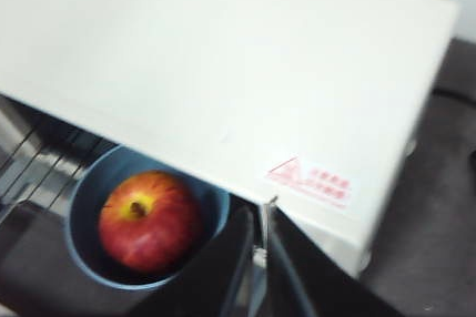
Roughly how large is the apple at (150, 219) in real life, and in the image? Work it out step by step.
Physical size ≈ 7.1 cm
Edges: (112, 257), (185, 185)
Apparent size = √((185 − 112)² + (257 − 185)²) = 103 px
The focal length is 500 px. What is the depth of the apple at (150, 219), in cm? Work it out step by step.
Depth = focal length × physical size ÷ apparent size = 500 × 7.1 ÷ 103 = 34.5 cm
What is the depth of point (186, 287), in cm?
8.7
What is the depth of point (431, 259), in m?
0.469
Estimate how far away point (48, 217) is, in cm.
50.3
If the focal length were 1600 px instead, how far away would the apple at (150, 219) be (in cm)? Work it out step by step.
Depth = focal length × physical size ÷ apparent size = 1600 × 7.1 ÷ 103 = 110.3 cm
